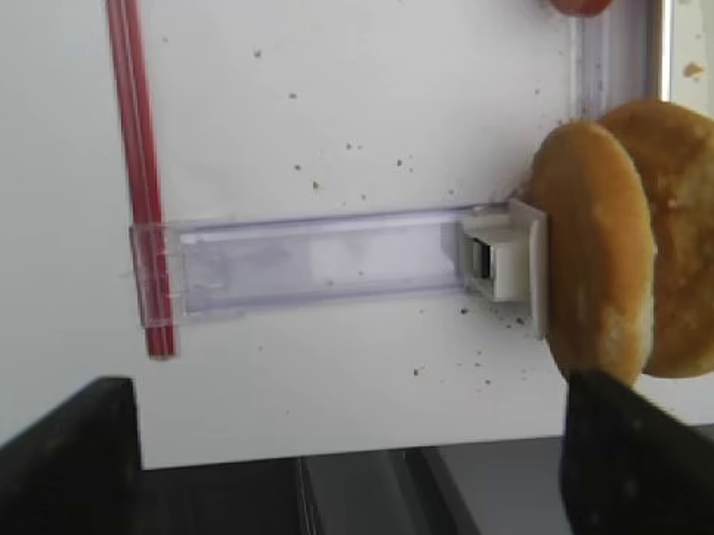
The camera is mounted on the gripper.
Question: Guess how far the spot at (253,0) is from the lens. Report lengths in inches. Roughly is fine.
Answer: 10 inches

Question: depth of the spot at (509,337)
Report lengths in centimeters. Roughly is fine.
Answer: 29 centimeters

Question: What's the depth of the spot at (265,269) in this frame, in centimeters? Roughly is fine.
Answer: 28 centimeters

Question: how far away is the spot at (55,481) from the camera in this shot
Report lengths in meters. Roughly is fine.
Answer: 0.09 meters

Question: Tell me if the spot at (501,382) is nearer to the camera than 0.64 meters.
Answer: yes

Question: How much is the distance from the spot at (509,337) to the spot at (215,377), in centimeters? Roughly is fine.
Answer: 12 centimeters

